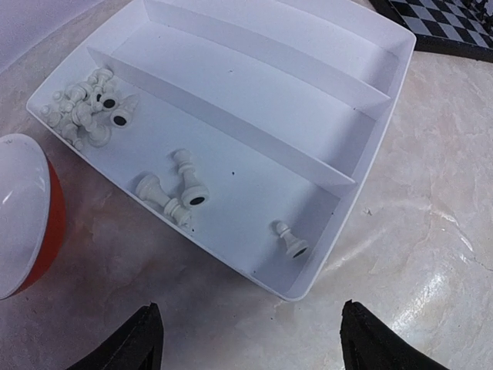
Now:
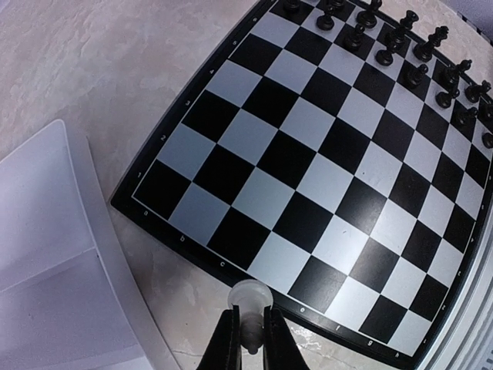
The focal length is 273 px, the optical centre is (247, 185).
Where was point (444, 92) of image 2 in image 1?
out of view
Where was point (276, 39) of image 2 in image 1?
out of view
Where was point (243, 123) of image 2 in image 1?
out of view
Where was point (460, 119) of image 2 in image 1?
out of view
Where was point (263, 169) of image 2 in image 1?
out of view
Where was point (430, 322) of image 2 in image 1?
out of view
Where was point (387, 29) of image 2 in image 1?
out of view
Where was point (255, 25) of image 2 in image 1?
out of view
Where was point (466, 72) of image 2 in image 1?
out of view
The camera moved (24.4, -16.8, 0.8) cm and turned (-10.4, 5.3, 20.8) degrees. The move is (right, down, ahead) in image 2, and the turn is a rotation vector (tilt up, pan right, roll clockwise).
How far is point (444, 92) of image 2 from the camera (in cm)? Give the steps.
In image 1: out of view, so can't triangulate
Depth by eye ≈ 19.2 cm
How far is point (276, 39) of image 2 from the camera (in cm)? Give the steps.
In image 1: out of view, so can't triangulate
Depth by eye ≈ 20.2 cm
